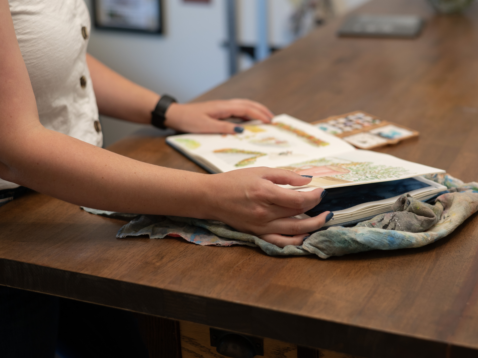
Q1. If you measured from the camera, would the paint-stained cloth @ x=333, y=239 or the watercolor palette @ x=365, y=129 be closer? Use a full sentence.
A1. Depth-wise, of the paint-stained cloth @ x=333, y=239 and the watercolor palette @ x=365, y=129, the nearer is the paint-stained cloth.

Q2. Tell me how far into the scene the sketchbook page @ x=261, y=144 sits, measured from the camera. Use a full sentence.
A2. The distance from the camera to the sketchbook page @ x=261, y=144 is 1.249 m.

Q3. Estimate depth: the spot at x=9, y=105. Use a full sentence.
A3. The camera is separated from the spot at x=9, y=105 by 0.983 m.

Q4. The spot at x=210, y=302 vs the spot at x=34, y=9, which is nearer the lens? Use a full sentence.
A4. Weighing the spot at x=210, y=302 against the spot at x=34, y=9 for camera distance, the nearer is the spot at x=210, y=302.

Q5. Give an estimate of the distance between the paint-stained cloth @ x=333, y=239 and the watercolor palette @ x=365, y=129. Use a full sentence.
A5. The paint-stained cloth @ x=333, y=239 and the watercolor palette @ x=365, y=129 are 0.393 m apart.

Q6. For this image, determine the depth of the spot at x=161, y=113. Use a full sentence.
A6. From the viewpoint of this photo, the spot at x=161, y=113 is 1.344 m away.

